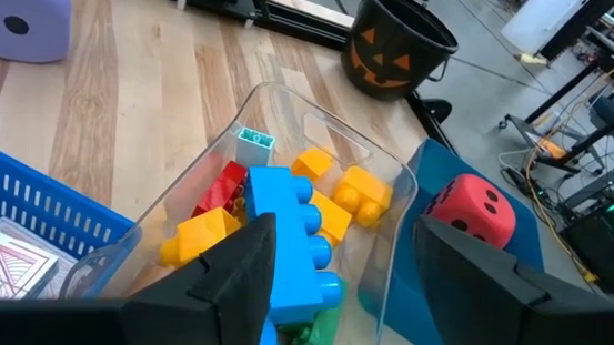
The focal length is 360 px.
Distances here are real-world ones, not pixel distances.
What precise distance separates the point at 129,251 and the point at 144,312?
0.207 meters

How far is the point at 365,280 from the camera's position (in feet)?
1.169

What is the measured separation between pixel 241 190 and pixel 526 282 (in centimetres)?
27.3

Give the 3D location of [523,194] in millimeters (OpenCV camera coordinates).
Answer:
(1738, 177, 2846)

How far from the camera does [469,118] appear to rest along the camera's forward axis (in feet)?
10.834

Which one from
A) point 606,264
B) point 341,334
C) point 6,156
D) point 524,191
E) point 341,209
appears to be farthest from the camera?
point 524,191

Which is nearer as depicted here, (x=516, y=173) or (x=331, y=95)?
(x=331, y=95)

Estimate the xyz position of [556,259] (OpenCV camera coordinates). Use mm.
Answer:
(1739, 602, 2464)

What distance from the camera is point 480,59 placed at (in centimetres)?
461.9

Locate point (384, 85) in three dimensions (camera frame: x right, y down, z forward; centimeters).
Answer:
(13.1, -14.6, 60.3)

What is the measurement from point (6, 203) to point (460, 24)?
574.5 centimetres

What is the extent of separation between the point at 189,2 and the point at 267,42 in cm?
13.1

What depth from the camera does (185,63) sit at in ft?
1.514

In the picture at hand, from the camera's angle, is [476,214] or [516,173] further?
[516,173]

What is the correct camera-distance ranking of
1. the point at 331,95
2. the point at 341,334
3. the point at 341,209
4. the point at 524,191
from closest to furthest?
the point at 341,334 → the point at 341,209 → the point at 331,95 → the point at 524,191

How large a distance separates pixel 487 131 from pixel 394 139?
3.128 m

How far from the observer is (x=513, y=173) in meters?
2.945

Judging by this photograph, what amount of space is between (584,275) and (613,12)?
331.3cm

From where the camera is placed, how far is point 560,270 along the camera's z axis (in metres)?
2.384

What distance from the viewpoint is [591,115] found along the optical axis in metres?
3.289

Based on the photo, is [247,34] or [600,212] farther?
[600,212]

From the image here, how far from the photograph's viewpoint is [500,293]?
0.064 metres

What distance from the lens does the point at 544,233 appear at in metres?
2.610
